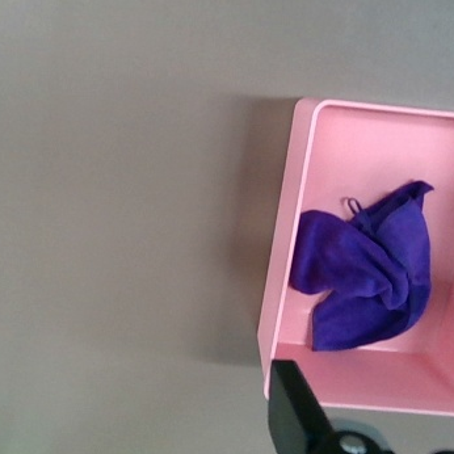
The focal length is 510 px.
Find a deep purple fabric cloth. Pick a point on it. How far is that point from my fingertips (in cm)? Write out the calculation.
Where the fingertips would meet: pixel (125, 370), depth: about 16.4 cm
Deep purple fabric cloth: pixel (370, 259), depth: about 55.8 cm
Ahead = object depth - fingertip depth = 55.8 - 16.4 = 39.4 cm
Right of the fingertips: about 24.4 cm
Down from the fingertips: about 2.1 cm
Straight-line distance = sqrt(ahead^2 + right^2 + down^2) = sqrt(39.4^2 + 24.4^2 + 2.1^2) = 46.4 cm
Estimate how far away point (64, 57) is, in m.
0.535
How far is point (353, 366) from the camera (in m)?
0.601
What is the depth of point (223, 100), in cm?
54.9
